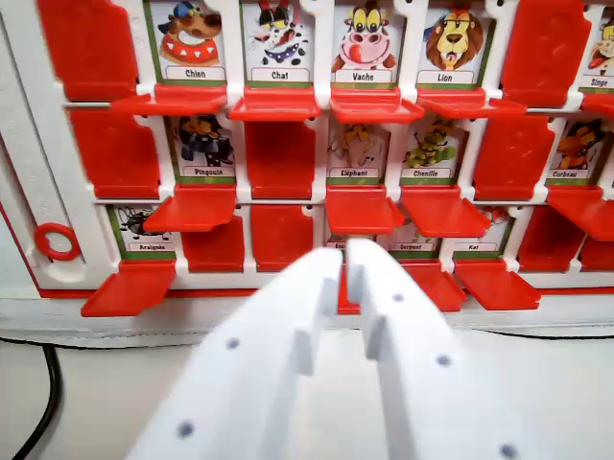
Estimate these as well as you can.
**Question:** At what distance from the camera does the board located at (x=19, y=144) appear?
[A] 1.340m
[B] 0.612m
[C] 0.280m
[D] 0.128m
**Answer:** D

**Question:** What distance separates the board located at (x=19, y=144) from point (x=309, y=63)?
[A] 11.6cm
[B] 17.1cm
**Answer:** A

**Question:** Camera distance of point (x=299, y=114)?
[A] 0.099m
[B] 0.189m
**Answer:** A

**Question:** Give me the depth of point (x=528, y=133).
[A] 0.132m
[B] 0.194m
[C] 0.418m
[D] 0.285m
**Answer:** A

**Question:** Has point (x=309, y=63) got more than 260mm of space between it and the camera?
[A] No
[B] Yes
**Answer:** A

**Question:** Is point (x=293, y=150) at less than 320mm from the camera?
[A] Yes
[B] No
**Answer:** A

